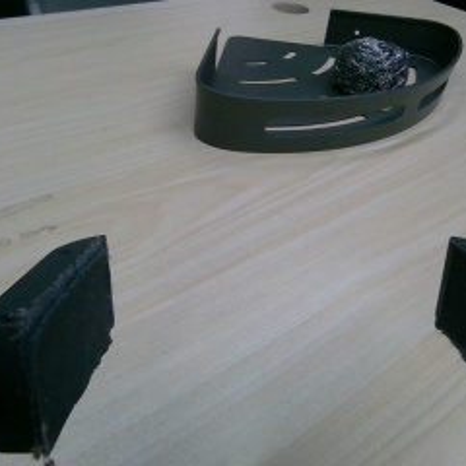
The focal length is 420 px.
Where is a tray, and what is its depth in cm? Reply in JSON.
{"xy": [313, 125], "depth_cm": 30.2}
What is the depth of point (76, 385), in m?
0.081
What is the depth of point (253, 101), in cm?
27.3
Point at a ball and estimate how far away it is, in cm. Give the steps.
Pixel: (371, 65)
Opposite edges: (334, 66), (412, 66)
Apparent size = 412 - 334 = 78 px
Real size ≈ 6.5 cm
Distance from the camera = focal length * real size / apparent size = 420 * 6.5 / 78 = 35.0 cm
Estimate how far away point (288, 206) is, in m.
0.257
